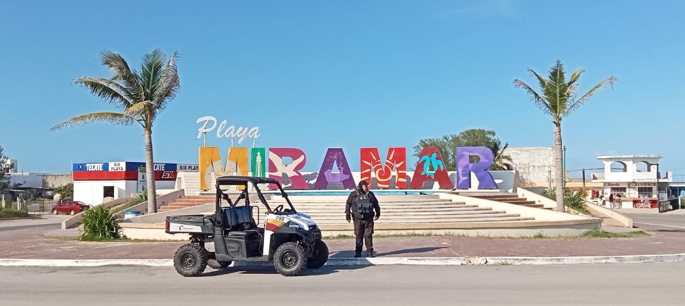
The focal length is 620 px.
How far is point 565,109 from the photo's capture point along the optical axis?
22422 mm

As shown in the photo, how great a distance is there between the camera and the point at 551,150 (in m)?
64.4

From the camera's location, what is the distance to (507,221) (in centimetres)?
2216

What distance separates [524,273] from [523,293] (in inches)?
99.5

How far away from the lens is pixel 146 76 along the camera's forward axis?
73.5 feet

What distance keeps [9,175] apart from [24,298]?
251 feet

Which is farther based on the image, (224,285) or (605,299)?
(224,285)

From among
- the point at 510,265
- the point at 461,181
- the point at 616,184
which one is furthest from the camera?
the point at 616,184

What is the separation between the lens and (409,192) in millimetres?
31746

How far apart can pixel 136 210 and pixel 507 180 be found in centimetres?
2025

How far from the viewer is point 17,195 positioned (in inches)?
2770

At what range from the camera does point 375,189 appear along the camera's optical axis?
34755 mm

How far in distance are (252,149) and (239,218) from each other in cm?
2062

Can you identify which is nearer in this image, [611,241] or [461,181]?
[611,241]

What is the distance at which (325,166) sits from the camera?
108 ft

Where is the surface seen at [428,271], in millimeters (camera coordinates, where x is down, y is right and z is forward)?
(2345, 1703, 12147)

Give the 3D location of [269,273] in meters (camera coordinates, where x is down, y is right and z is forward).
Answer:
(2.34, -1.42, 12.10)

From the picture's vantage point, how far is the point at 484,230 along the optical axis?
18912 mm

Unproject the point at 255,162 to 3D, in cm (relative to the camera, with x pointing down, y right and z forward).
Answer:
(52, -453, 3248)

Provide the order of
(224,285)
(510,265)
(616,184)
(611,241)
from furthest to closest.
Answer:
1. (616,184)
2. (611,241)
3. (510,265)
4. (224,285)

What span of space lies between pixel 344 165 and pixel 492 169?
24.9m

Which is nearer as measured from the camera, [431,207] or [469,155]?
[431,207]

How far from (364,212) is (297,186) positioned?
63.6ft
